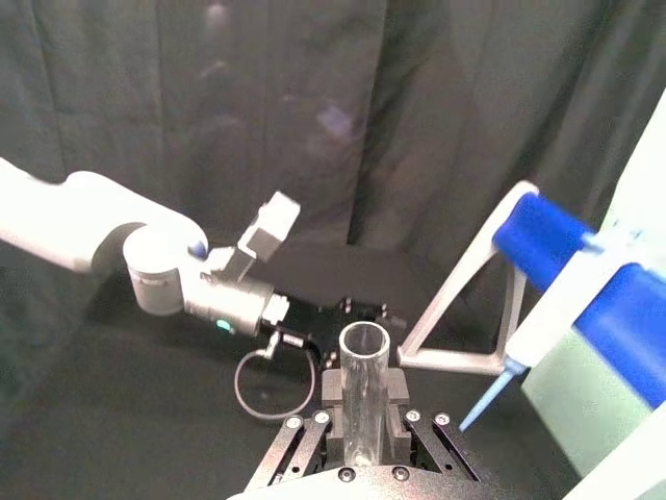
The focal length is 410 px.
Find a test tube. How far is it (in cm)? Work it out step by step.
Pixel: (364, 339)
Opposite edges: (342, 393), (386, 393)
Size in pixels = 386 - 342 = 44 px
Physical size ≈ 1.7 cm
Depth = focal length × physical size / size in pixels = 410 × 1.7 / 44 = 15.8 cm
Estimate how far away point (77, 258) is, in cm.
41.3
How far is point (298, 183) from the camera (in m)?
0.807
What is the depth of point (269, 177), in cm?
80.1
